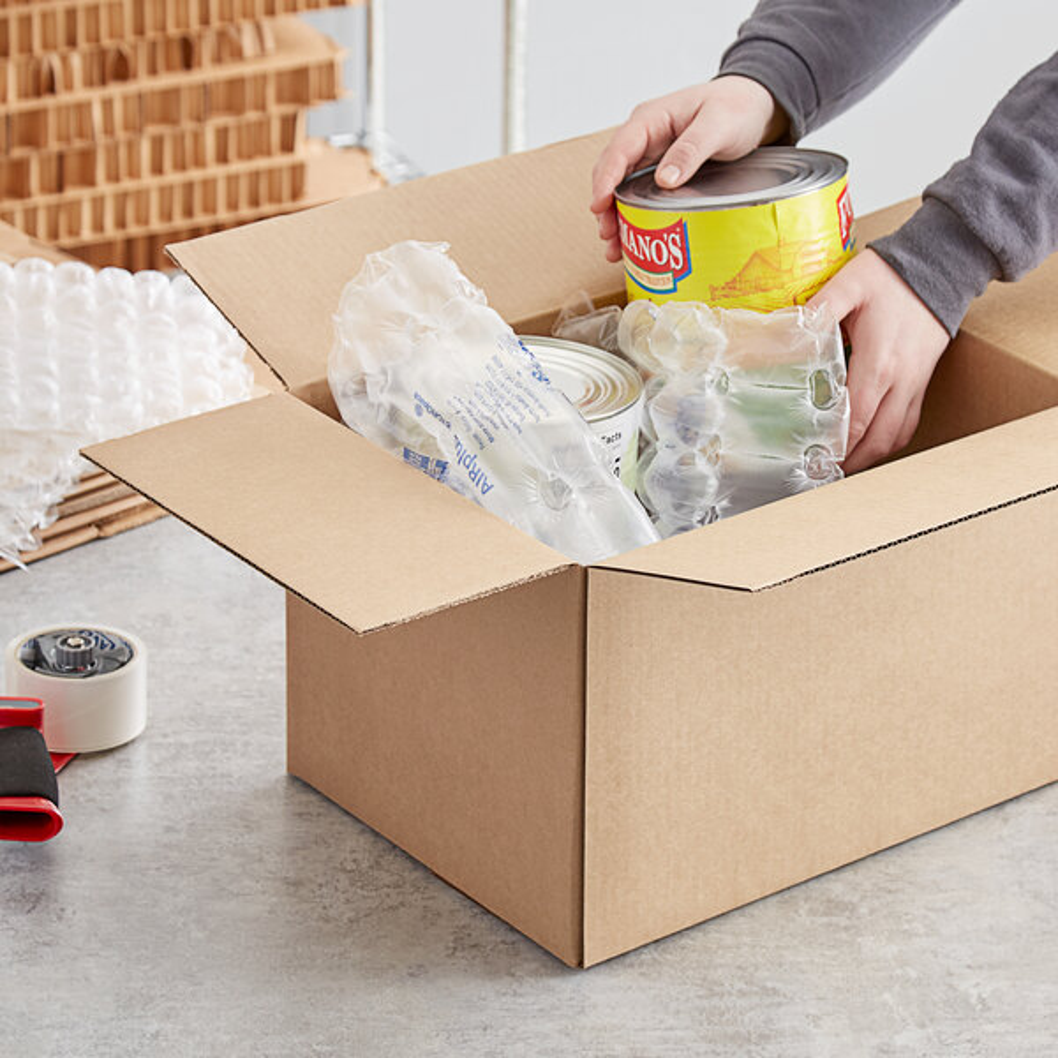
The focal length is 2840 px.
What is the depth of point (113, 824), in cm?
192.2
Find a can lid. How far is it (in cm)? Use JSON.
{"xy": [737, 180], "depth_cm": 194.7}
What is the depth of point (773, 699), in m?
1.77
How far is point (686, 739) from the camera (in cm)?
174.8
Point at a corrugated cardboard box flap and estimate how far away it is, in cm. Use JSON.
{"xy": [325, 510], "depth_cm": 169.6}
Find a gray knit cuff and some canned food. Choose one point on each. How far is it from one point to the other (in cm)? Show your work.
Gray knit cuff: at (940, 261), depth ≈ 189.4 cm
Canned food: at (737, 230), depth ≈ 186.4 cm
Offset across the image ≈ 13.9 cm
Depth offset = 189.4 - 186.4 = 3.0 cm
Distance = sqrt(offset across the image^2 + depth offset^2) = sqrt(13.9^2 + 3.0^2) = 14.2 cm
